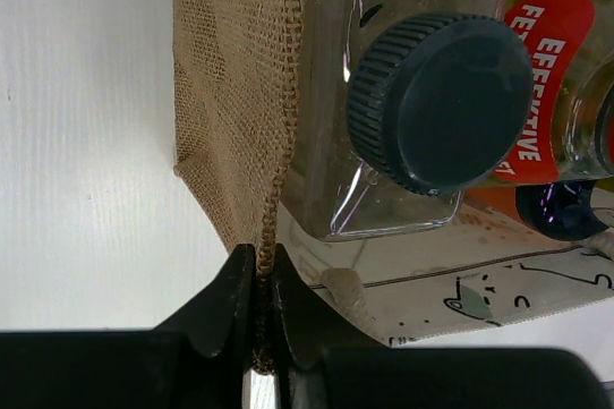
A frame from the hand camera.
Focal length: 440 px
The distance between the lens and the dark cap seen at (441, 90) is 79 mm.
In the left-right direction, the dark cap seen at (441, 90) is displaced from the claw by 32 mm to the right.
